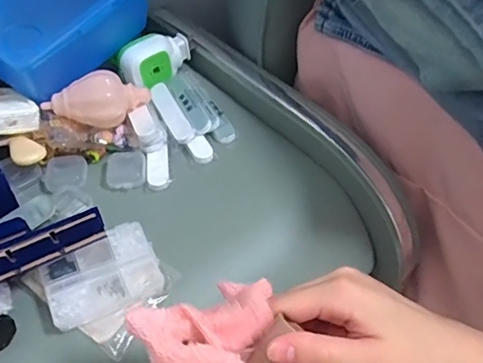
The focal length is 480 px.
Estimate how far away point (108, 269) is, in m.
0.351
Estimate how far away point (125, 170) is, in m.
0.435
